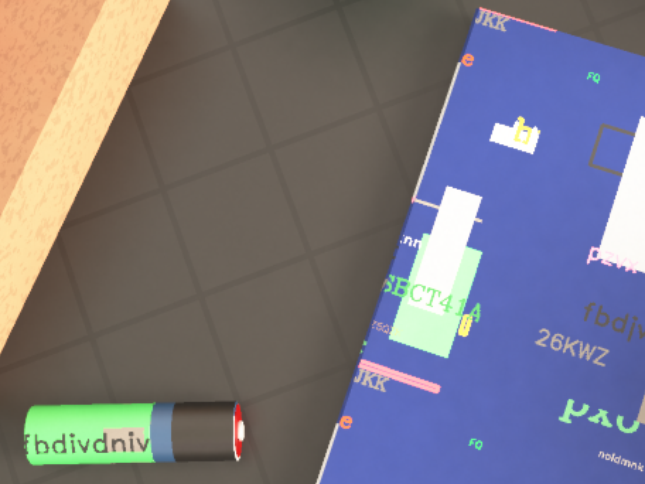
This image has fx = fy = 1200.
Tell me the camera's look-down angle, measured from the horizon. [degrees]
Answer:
79°
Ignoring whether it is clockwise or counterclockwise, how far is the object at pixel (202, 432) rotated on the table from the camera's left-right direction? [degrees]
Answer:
1°
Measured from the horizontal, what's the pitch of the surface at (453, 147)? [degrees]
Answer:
0°
